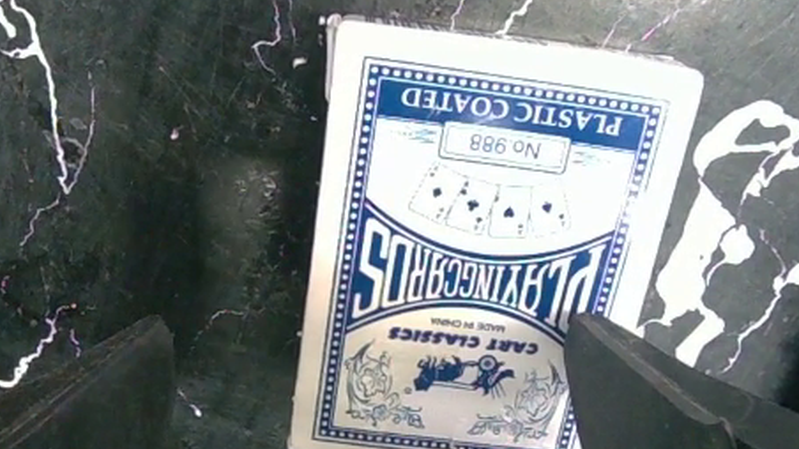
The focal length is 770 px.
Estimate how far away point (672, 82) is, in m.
0.135
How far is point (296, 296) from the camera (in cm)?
16.9
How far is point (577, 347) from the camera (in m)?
0.139
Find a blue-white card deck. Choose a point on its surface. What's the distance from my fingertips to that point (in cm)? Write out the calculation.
Where the fingertips would meet: pixel (371, 330), depth ≈ 14.9 cm
Blue-white card deck: pixel (508, 144), depth ≈ 13.7 cm
Forward = object depth - fingertip depth = 13.7 - 14.9 = -1.2 cm
Right of the fingertips ≈ 2.5 cm
Down from the fingertips ≈ -3.5 cm
Total distance = sqrt(forward^2 + right^2 + down^2) = sqrt((-1.2)^2 + 2.5^2 + (-3.5)^2) = 4.5 cm
